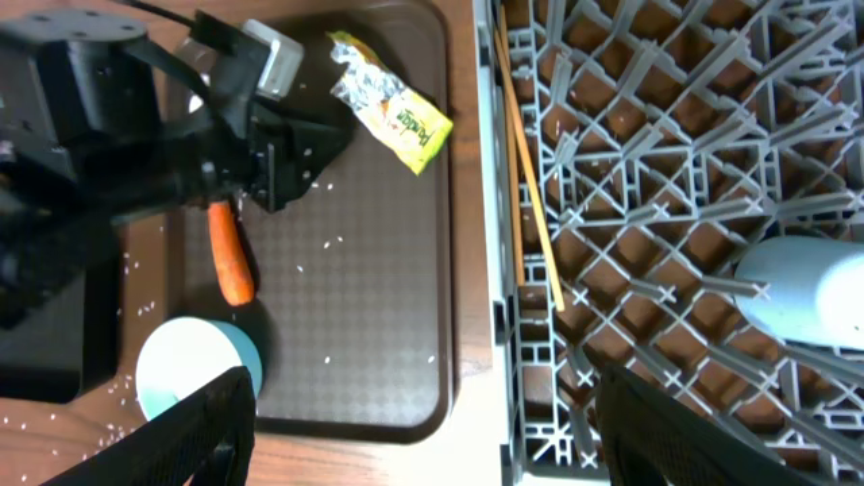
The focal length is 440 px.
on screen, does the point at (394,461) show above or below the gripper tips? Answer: below
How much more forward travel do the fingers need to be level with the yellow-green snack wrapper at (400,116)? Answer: 332 mm
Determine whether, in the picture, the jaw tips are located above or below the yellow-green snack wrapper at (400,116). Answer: below
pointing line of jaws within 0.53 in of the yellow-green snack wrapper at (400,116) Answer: no
